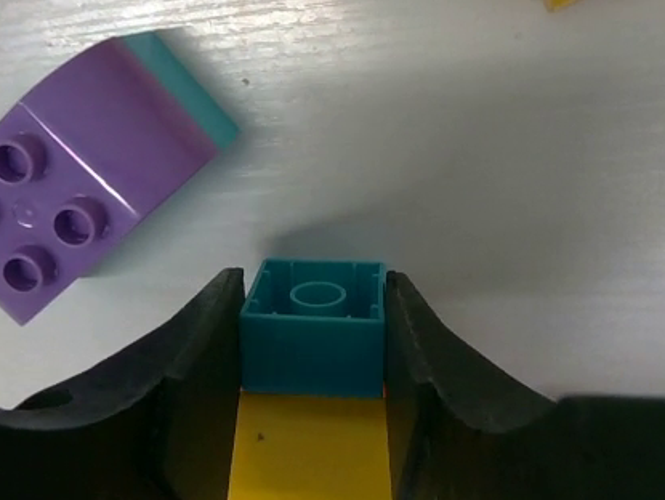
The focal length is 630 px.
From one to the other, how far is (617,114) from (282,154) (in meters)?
0.078

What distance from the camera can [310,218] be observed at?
0.513ft

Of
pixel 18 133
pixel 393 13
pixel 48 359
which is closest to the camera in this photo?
pixel 18 133

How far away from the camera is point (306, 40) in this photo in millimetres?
140

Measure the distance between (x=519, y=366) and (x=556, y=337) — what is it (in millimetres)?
12

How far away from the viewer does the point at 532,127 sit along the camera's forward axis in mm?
143

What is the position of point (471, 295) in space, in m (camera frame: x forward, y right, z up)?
(0.160, 0.035, -0.011)

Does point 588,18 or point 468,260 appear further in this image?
point 468,260

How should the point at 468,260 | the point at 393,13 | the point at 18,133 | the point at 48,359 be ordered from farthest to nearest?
1. the point at 48,359
2. the point at 468,260
3. the point at 393,13
4. the point at 18,133

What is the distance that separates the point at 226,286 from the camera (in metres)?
0.133

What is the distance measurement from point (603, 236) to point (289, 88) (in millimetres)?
83

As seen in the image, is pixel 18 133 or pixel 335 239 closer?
pixel 18 133

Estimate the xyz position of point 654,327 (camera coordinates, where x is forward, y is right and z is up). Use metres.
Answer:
(0.159, 0.081, -0.020)

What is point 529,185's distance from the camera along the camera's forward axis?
148mm

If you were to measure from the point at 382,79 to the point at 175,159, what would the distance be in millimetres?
51

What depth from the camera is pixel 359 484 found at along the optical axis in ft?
0.475

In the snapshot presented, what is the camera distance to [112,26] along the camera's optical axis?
5.62 inches

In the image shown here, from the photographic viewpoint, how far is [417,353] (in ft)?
0.316

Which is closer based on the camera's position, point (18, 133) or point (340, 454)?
point (18, 133)

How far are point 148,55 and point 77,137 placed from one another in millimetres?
27

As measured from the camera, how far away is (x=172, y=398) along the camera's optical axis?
83 millimetres

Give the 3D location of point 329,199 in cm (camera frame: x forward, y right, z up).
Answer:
(15.4, -0.1, 1.2)

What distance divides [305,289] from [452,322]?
0.136 ft
